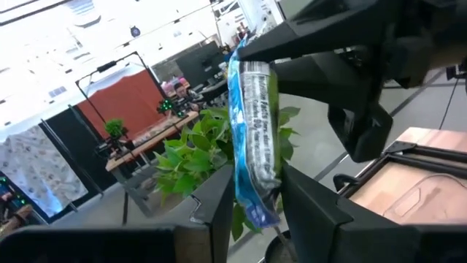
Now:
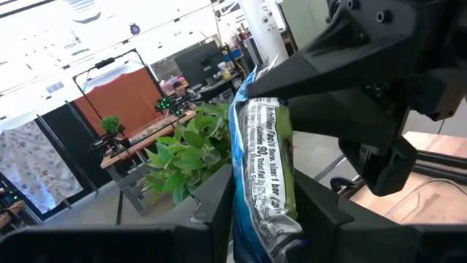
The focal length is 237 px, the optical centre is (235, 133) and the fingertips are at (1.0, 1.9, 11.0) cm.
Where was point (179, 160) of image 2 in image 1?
[187, 162]
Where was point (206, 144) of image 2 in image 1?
[213, 146]
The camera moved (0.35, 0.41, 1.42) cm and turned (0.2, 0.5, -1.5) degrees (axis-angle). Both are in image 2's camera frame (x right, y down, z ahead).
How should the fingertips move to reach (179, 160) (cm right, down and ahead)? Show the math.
Same point in image 1: (187, 162)
Lens distortion: small
Without the rotation = (187, 162) rotated by (-0.2, -0.5, 1.5) degrees = (184, 162)
Parallax in x = 184 - 179 = 5 px, too small to triangulate
Depth by eye ~ 26.9 cm
Right of the camera = (x - centre x) * depth / focal length = (179 - 235) * 26.9 / 237 = -6.4 cm
Down from the camera = (y - centre y) * depth / focal length = (160 - 133) * 26.9 / 237 = 3.1 cm
Offset = (right, down, depth) - fingertips = (-6.4, 3.1, 26.9) - (1.0, 1.9, 11.0) = (-7.4, 1.2, 15.9) cm
Between the fingers? no
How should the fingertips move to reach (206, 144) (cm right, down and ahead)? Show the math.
Same point in image 1: (213, 146)
Lens distortion: small
Without the rotation = (213, 146) rotated by (-0.2, -0.5, 1.5) degrees = (211, 146)
Parallax in x = 211 - 206 = 5 px, too small to triangulate
Depth by eye ~ 27.5 cm
Right of the camera = (x - centre x) * depth / focal length = (206 - 235) * 27.5 / 237 = -3.4 cm
Down from the camera = (y - centre y) * depth / focal length = (144 - 133) * 27.5 / 237 = 1.3 cm
Offset = (right, down, depth) - fingertips = (-3.4, 1.3, 27.5) - (1.0, 1.9, 11.0) = (-4.4, -0.6, 16.5) cm
Between the fingers? no
